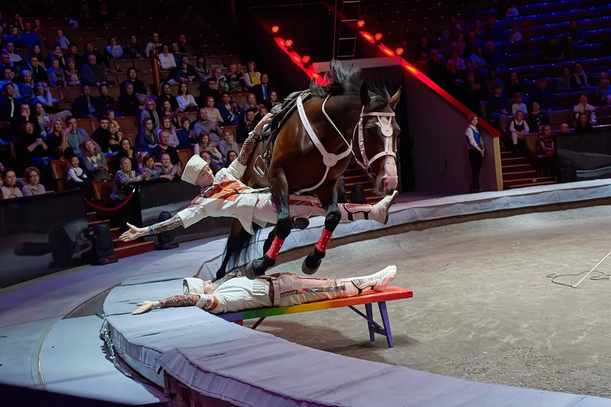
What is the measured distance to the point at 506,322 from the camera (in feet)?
13.4

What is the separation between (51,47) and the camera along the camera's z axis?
1069cm

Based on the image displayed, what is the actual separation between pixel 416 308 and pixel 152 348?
240 cm

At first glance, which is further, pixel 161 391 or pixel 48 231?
pixel 48 231

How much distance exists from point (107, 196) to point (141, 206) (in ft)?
1.72

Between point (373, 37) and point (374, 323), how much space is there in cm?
1000

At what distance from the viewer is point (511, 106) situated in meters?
12.0

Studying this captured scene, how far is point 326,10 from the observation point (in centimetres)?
1456

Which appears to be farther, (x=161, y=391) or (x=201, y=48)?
(x=201, y=48)

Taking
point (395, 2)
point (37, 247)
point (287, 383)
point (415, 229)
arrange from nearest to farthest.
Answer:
point (287, 383)
point (37, 247)
point (415, 229)
point (395, 2)

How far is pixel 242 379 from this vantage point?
227 centimetres

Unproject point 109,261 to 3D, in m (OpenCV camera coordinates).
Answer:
(-2.27, 0.67, 6.93)

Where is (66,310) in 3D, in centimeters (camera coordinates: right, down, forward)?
(-192, 86, 482)

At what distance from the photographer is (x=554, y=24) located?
14.4 m

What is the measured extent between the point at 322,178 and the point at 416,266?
2619mm

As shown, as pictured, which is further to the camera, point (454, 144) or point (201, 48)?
point (201, 48)

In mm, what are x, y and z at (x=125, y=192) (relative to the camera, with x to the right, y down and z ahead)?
(-2352, -143, 7836)

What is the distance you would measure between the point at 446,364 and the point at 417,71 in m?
9.05

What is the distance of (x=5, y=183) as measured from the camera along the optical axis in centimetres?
670

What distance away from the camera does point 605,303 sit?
4.27 metres

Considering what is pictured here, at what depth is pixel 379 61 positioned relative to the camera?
11375 millimetres

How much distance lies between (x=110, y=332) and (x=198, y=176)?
4.15 ft

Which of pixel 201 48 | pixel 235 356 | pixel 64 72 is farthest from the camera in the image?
pixel 201 48
